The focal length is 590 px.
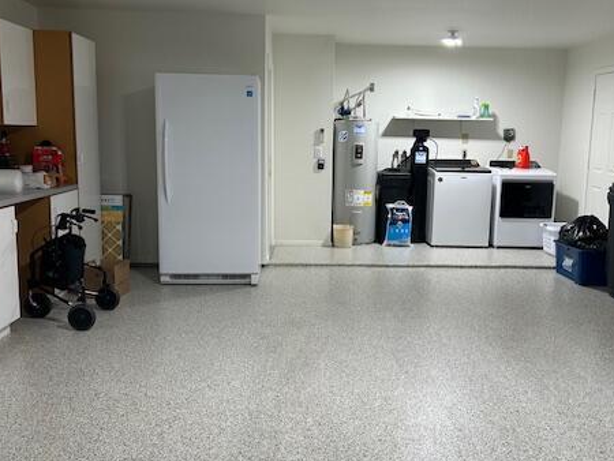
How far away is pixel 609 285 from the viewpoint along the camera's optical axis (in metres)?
5.16

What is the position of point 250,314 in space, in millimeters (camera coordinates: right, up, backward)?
(-430, -640, -4556)

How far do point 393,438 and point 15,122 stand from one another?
366cm

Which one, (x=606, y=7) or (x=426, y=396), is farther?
(x=606, y=7)

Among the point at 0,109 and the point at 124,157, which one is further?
the point at 124,157

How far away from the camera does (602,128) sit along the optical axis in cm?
657

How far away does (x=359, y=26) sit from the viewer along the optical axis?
6.25 m

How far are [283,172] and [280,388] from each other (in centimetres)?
397

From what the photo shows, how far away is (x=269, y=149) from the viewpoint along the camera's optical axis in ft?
20.9

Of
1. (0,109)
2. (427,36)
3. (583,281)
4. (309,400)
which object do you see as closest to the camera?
(309,400)

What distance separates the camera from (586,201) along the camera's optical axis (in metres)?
6.98

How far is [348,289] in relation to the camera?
17.3 ft

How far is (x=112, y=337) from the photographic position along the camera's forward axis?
403 cm

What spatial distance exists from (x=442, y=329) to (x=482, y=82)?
4489mm

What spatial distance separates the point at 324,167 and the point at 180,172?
220cm

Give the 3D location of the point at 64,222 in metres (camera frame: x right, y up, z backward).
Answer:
(-1.73, 0.05, -4.32)

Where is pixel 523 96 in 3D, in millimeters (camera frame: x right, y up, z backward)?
(2824, 1754, -7660)

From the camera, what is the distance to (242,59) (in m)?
5.72

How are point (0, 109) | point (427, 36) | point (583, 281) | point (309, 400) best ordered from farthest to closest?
point (427, 36)
point (583, 281)
point (0, 109)
point (309, 400)

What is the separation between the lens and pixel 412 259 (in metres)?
6.43

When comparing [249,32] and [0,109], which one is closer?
[0,109]

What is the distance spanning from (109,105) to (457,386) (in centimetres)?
423

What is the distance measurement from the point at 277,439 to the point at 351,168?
4.70 meters
